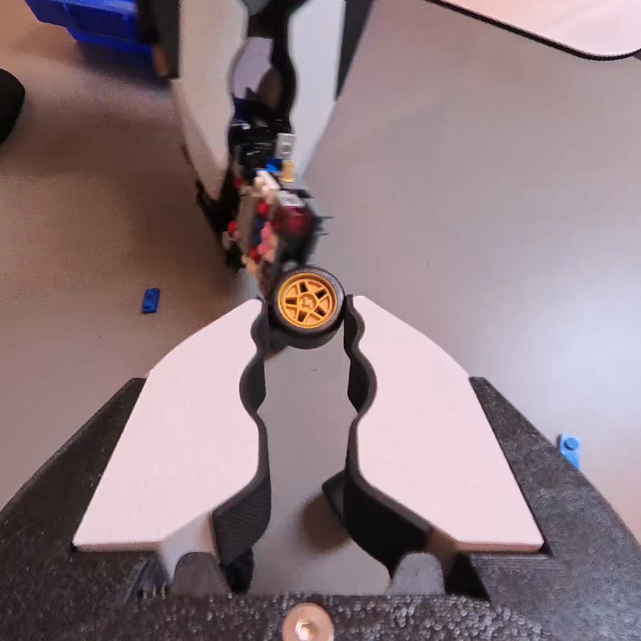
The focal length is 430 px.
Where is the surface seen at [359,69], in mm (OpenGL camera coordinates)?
(30, 201, -351)

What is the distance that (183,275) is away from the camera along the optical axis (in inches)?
10.64

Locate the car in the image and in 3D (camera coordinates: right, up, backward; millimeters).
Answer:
[267,218], at (-24, 45, -191)

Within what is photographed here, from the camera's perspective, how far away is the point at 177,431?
0.080 meters

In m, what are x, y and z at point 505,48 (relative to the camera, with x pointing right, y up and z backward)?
(0.140, 0.208, -0.339)

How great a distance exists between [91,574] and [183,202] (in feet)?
0.920

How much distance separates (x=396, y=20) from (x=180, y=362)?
1.307 feet

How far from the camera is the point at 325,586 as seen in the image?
0.178 metres

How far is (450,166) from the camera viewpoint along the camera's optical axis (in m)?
0.286

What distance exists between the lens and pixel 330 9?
0.195 meters

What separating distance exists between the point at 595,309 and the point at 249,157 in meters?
0.187

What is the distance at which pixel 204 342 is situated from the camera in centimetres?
10.5

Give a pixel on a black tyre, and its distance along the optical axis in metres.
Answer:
[306,301], 0.131 metres

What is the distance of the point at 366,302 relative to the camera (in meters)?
0.122

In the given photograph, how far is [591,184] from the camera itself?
0.264m
